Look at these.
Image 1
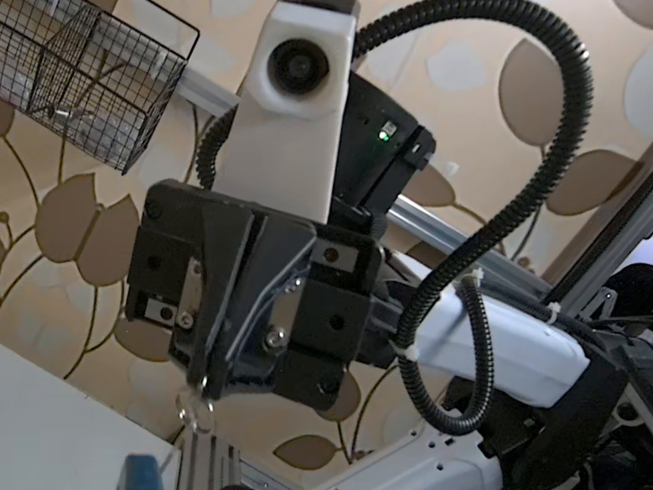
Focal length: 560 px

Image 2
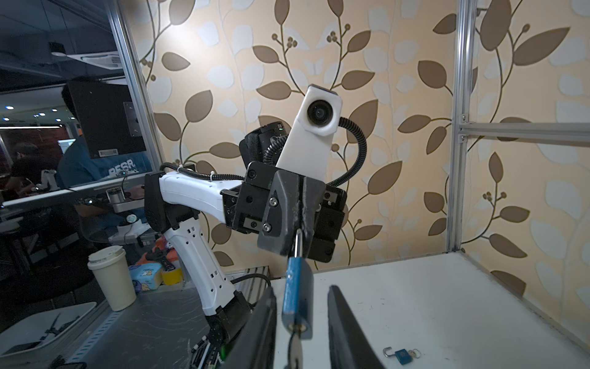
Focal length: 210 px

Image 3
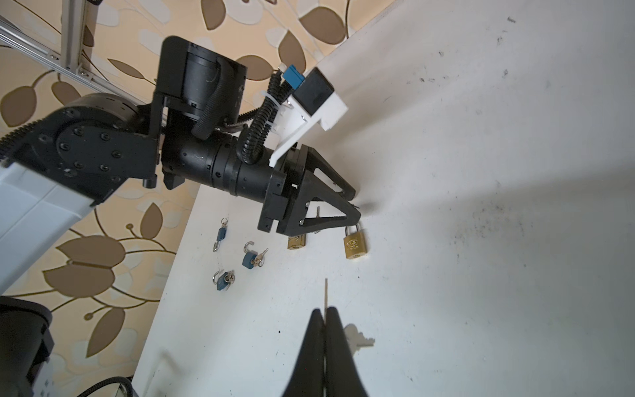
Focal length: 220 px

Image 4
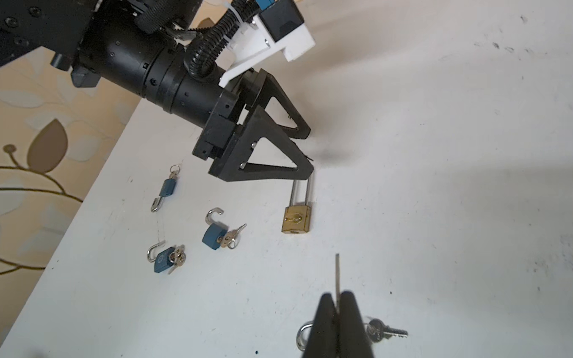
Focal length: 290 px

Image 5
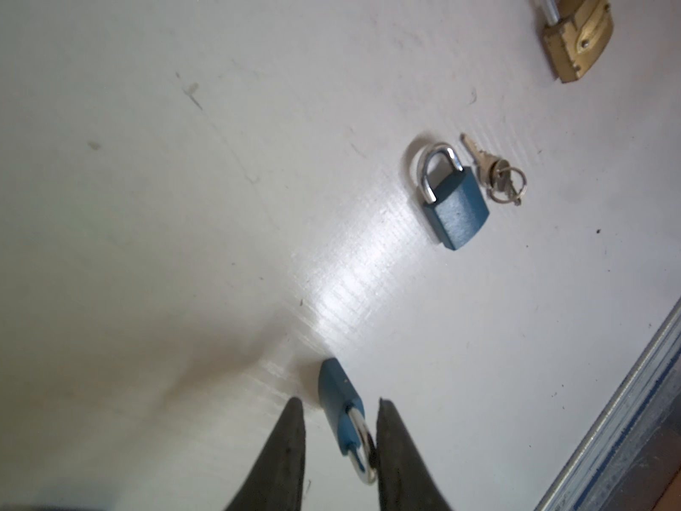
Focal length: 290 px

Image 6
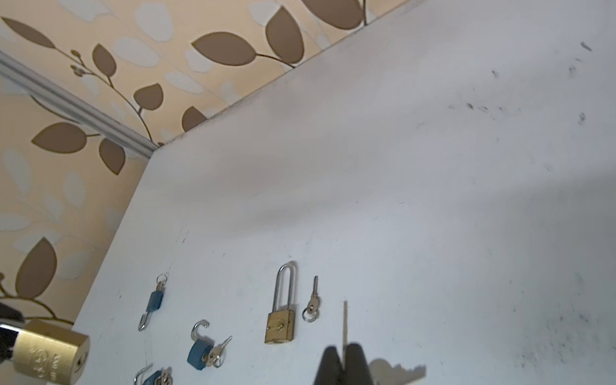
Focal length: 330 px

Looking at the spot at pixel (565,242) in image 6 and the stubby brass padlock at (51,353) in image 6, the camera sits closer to the stubby brass padlock at (51,353) in image 6.
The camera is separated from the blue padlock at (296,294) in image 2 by 0.089 m.
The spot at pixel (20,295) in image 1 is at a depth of 0.735 m.
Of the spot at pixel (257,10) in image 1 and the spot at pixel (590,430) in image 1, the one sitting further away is the spot at pixel (257,10) in image 1.
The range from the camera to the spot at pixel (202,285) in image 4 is 0.376 m.
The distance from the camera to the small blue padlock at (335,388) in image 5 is 0.113 m.
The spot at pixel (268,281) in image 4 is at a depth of 0.317 m.
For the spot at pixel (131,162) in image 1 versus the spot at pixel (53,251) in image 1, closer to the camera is the spot at pixel (131,162) in image 1.
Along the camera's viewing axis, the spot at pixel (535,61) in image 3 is 0.212 m out.
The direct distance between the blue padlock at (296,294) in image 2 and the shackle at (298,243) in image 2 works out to 0.028 m.
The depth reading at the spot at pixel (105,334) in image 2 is 0.606 m.
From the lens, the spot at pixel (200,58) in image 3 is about 0.186 m away.
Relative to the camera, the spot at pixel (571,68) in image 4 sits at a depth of 0.198 m.
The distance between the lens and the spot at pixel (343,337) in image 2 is 0.063 m.
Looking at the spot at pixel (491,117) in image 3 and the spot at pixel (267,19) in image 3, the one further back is the spot at pixel (267,19) in image 3.
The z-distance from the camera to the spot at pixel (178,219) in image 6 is 0.615 m.
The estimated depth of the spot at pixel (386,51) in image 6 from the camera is 0.428 m.
